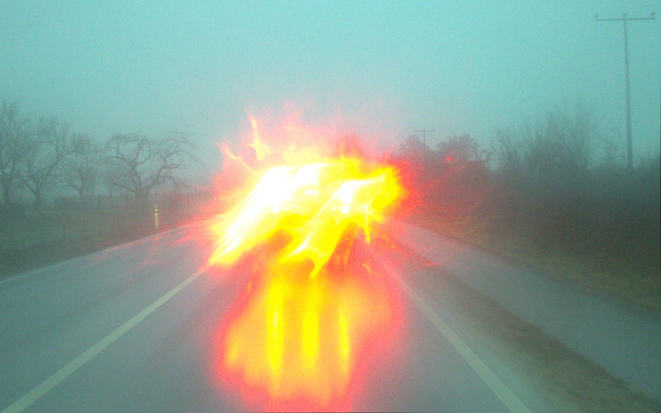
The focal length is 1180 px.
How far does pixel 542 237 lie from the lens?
31.7m

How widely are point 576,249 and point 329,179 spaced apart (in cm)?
874

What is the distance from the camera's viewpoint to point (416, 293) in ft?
56.6

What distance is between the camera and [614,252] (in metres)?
23.6

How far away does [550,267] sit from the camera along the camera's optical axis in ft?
82.2

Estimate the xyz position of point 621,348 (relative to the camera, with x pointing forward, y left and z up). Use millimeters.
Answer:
(12753, -3173, -1572)

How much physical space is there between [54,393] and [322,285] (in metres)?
13.3

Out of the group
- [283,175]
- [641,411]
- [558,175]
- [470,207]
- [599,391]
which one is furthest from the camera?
[470,207]

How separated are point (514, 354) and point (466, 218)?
123ft

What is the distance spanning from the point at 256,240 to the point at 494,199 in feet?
98.1

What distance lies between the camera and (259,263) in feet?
71.9

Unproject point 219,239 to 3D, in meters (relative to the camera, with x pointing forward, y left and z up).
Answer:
(21.69, 1.99, -0.67)

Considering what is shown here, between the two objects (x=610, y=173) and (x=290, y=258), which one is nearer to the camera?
(x=290, y=258)

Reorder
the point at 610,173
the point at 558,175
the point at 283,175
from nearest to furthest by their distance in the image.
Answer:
1. the point at 283,175
2. the point at 610,173
3. the point at 558,175

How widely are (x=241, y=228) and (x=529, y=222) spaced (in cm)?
1799

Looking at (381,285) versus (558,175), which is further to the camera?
(558,175)

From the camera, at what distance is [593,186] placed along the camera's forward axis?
29.1 meters

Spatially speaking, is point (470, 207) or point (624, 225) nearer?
point (624, 225)

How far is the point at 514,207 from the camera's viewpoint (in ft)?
133

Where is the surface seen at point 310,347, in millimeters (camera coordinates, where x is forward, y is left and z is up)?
(21724, 338, -2649)

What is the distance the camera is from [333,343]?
71.2ft

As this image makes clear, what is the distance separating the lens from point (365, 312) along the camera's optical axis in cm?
2183

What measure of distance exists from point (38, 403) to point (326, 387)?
1363 centimetres
